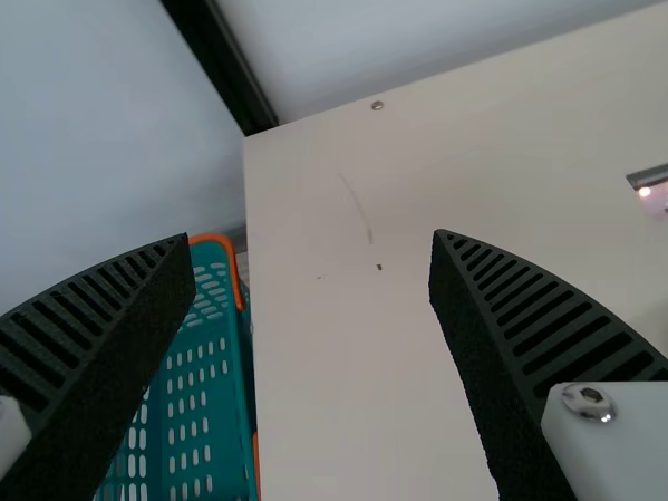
Compute the depth of point (178, 50) in camera coordinates. (in cm) Round it.
=> Approximately 48 cm.
Guess how far point (582, 421) is from the lens. (in cm) Round it.
=> Approximately 6 cm.
Looking at this photo, is point (360, 398) farther from the camera than point (88, 295)?
=> Yes.
how far apart point (360, 398) and point (178, 50)
(in cm) Round it.
=> Approximately 41 cm.
Depth reading at point (490, 79) (cm)? Round it.
=> Approximately 48 cm.
